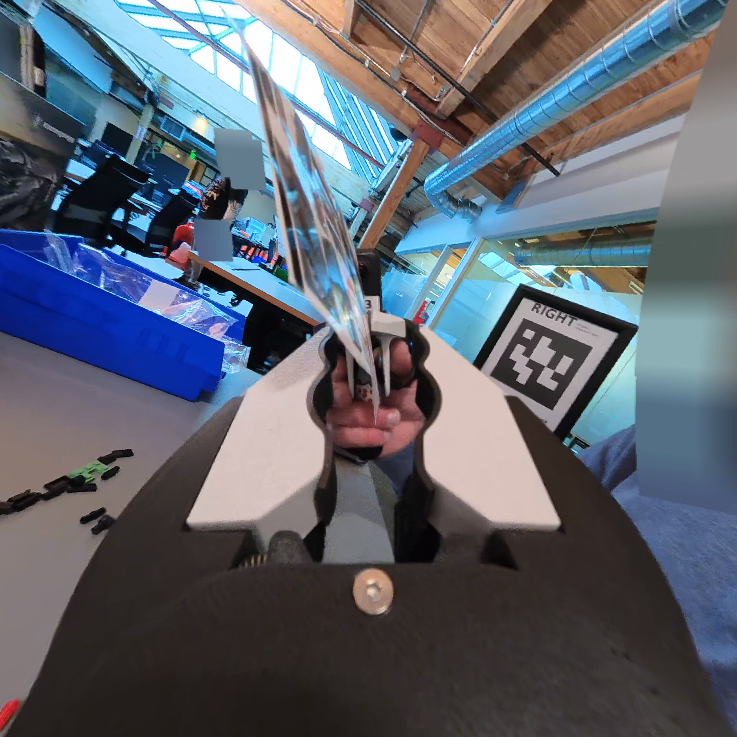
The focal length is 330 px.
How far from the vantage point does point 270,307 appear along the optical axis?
1675 millimetres

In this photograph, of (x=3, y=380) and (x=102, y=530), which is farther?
(x=3, y=380)

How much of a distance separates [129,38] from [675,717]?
786.2 centimetres

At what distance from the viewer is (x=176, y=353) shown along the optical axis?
0.439 m

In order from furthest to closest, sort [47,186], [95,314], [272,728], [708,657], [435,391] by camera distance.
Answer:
1. [47,186]
2. [95,314]
3. [708,657]
4. [435,391]
5. [272,728]

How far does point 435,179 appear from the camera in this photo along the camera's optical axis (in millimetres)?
4019

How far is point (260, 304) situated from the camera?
5.449ft

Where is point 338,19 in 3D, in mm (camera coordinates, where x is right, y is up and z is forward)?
(-296, 3603, 3348)

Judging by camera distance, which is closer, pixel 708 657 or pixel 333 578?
pixel 333 578

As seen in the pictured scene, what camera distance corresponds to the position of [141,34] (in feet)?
16.221

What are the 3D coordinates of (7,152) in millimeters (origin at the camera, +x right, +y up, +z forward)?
(-453, 271, 422)

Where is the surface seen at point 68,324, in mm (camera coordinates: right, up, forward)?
(-361, 53, 406)

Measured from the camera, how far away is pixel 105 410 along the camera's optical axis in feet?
1.223

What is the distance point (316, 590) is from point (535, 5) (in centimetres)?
337.7

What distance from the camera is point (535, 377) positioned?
27.97 inches

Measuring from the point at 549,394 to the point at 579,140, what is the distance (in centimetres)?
369.7

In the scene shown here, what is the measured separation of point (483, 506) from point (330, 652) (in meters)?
0.036

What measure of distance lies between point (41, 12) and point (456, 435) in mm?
8540

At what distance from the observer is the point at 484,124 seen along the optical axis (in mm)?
3795

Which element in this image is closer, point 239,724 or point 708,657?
point 239,724

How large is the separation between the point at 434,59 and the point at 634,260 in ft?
9.391

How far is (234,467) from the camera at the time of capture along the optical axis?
7.4 cm

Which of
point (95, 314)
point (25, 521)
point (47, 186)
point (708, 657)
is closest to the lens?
point (708, 657)
